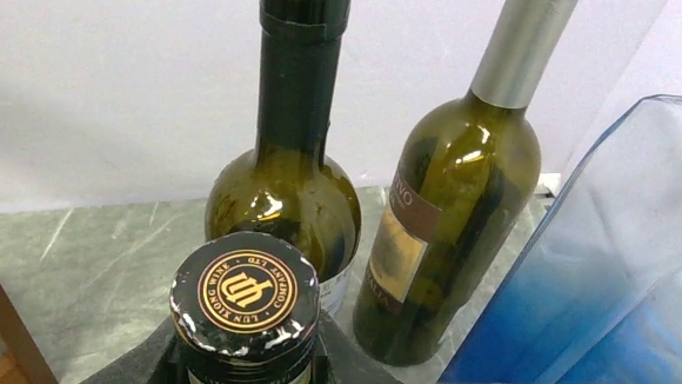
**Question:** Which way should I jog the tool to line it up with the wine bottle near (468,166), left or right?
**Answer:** Right.

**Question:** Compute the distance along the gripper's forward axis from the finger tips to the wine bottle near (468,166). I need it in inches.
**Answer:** 4.8 inches.

